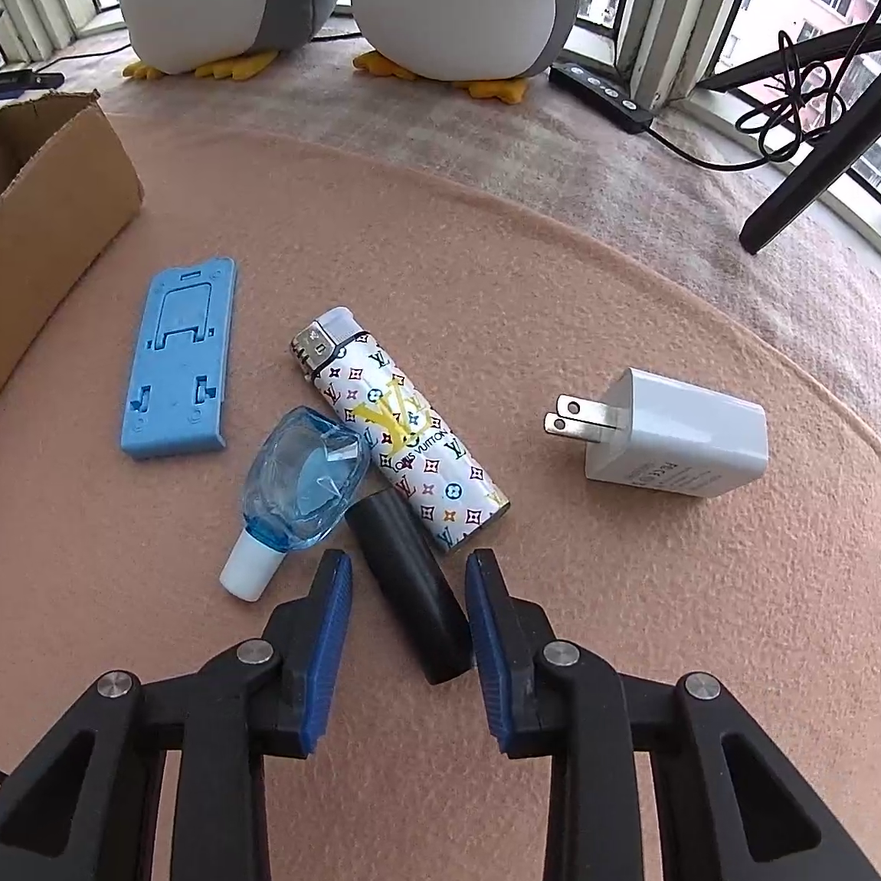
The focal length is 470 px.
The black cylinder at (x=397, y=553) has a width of 1.6 centimetres.
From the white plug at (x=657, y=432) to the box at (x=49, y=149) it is 22.1 centimetres.
